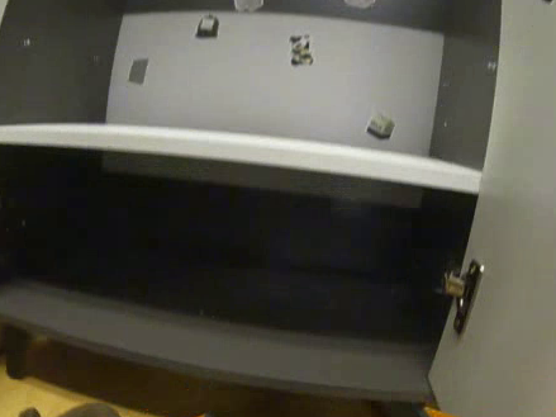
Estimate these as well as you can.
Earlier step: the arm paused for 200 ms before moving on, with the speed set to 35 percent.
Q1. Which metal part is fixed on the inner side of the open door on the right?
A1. A hinge

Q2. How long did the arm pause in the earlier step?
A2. 200 ms

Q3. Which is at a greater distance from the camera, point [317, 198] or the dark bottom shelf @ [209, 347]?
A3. point [317, 198]

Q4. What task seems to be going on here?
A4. Putting away or taking out small items in a cabinet

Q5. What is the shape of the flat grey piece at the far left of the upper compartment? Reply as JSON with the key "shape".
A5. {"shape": "rectangular"}

